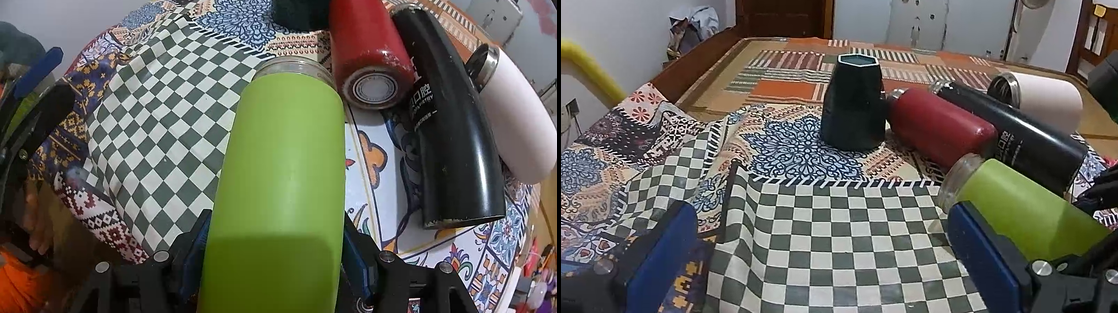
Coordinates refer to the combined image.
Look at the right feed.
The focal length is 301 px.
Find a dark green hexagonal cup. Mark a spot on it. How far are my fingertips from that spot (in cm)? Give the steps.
Where the fingertips would meet: pixel (821, 196), depth ≈ 13.1 cm
Dark green hexagonal cup: pixel (855, 101), depth ≈ 29.6 cm
Ahead = object depth - fingertip depth = 29.6 - 13.1 = 16.5 cm
Right of the fingertips ≈ 3.2 cm
Down from the fingertips ≈ -5.1 cm
Total distance = sqrt(ahead^2 + right^2 + down^2) = sqrt(16.5^2 + 3.2^2 + (-5.1)^2) = 17.6 cm
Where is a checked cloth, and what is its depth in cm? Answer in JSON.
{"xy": [838, 272], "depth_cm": 18.0}
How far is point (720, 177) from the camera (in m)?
0.25
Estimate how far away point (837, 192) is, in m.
0.25
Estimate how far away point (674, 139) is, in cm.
48.5
